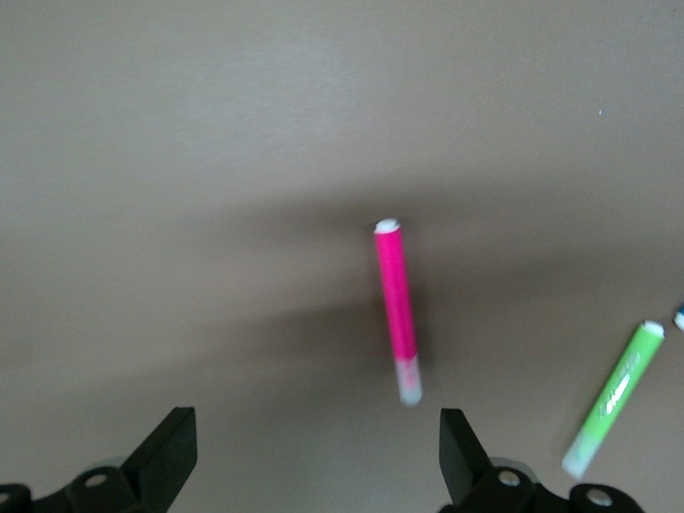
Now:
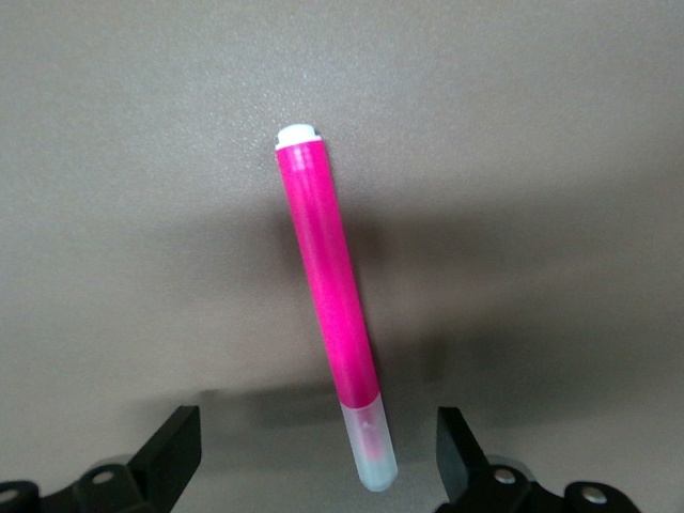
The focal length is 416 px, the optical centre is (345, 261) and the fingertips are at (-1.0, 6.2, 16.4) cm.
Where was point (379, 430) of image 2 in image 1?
[414, 373]
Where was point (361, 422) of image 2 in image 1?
[406, 369]
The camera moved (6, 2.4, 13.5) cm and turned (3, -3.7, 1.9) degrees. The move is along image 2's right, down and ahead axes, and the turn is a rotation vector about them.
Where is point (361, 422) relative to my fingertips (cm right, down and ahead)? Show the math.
Same point in image 1: (406, 369)
Lens distortion: small
Corrected for the turn = (406, 369) rotated by (-3, 3.7, -1.9) degrees = (439, 391)
Disparity in x = 439 - 361 = 78 px
Pixels from centre = 439 - 345 = 94 px
Depth = (focal length · move right - pixels from centre · move ahead) / disparity = (416 · 6 - 94 · 13.5) / 78 = (2496 - 1269) / 78 = 1227 / 78 = 15.7 cm
Right of the camera = (x - centre x) · depth / focal length = (361 - 345) · 15.7 / 416 = 0.6 cm
Down from the camera = (y - centre y) · depth / focal length = (422 - 261) · 15.7 / 416 = 6.1 cm
From the fingertips = (right, down, depth) - fingertips = (0.6, 6.1, 15.7) - (-1.0, 6.2, 16.4) = (1.6, -0.1, -0.7) cm
Would the fingertips close on that exact spot? yes
